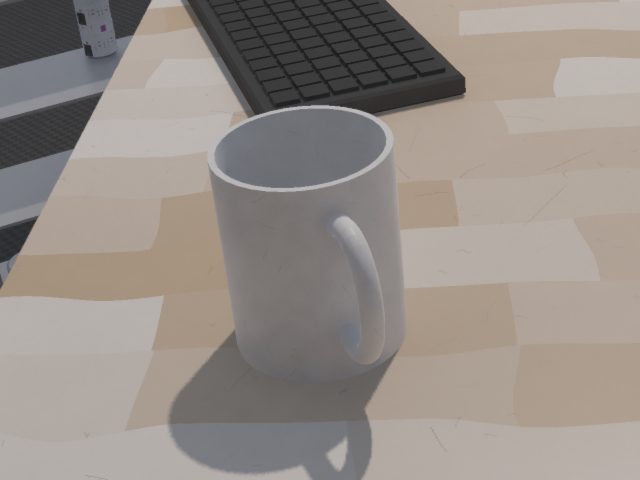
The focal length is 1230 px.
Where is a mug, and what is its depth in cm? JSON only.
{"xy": [308, 240], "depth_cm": 50.1}
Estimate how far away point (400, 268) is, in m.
0.544
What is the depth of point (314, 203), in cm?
49.3
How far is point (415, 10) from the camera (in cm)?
91.0
